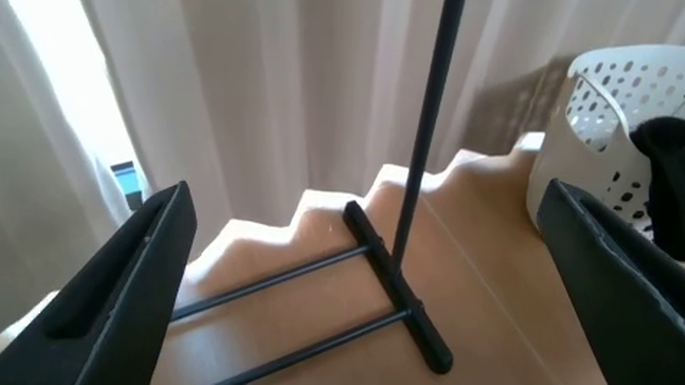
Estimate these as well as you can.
[request] The spot at pixel 347,174 — depth? Answer in a sentence.
[reply] The z-distance from the camera to the spot at pixel 347,174 is 101.6 cm.
[request] Checking: how far is the spot at pixel 405,49 from my camera right now? Tell me briefly.
[reply] The spot at pixel 405,49 sits 90.3 cm from the camera.
[request] Please verify whether the lens is less than 40 cm from the spot at pixel 252,283.
[reply] No.
[request] I need to know: is the spot at pixel 579,160 nearer the camera than the spot at pixel 64,220 is?
[reply] No.
[request] How much distance separates the camera from the spot at pixel 587,134? Answer in a sentence.
[reply] Measured from the camera, the spot at pixel 587,134 is 85.5 cm away.
[request] Looking at this photo, what's the depth of the spot at pixel 481,25? Answer in a sentence.
[reply] The spot at pixel 481,25 is at a depth of 84.1 cm.
[request] If you stretched a string from the spot at pixel 347,174 straight to the spot at pixel 481,25, how long would it be? Answer in a sentence.
[reply] The direct distance between the spot at pixel 347,174 and the spot at pixel 481,25 works out to 38.6 cm.
